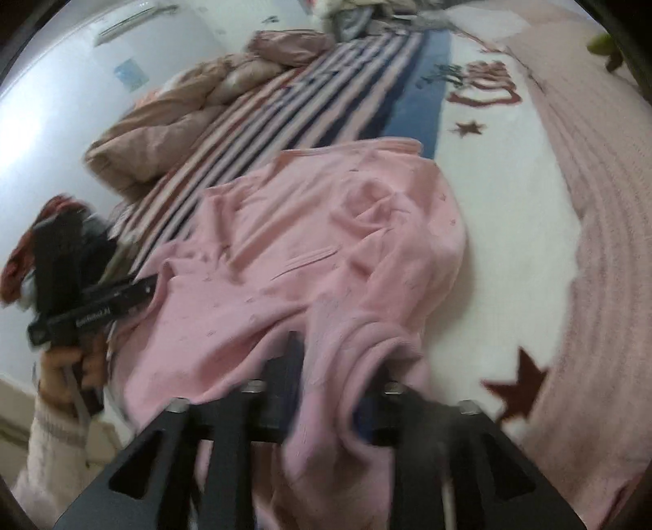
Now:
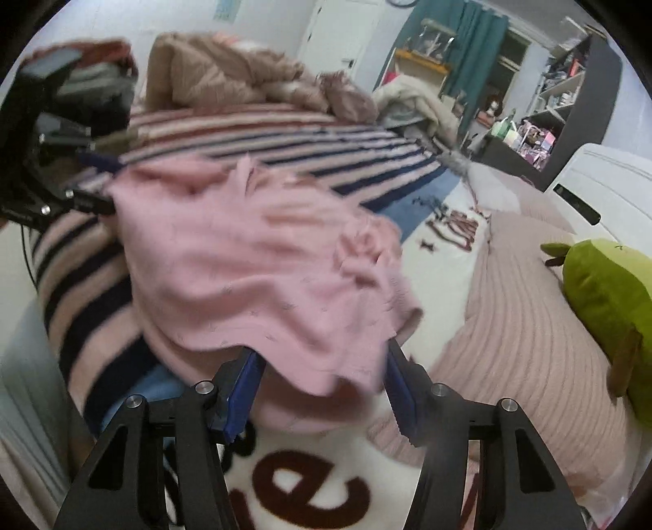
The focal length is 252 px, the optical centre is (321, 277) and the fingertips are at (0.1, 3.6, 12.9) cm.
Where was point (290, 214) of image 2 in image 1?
[277, 218]
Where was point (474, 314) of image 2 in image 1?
[588, 207]
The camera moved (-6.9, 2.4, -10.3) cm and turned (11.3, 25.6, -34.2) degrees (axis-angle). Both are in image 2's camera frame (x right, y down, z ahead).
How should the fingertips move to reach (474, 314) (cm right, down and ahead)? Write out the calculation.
Match in image 1: (588, 207)
Lens distortion: too large to triangulate
Depth ≈ 24.9 cm
Right of the camera ≈ 17.6 cm
Down from the camera ≈ 4.3 cm
Offset = (right, down, depth) - fingertips = (17.6, 4.3, 24.9) - (0.1, 3.6, 12.9) = (17.5, 0.7, 12.0) cm
Between the fingers? no
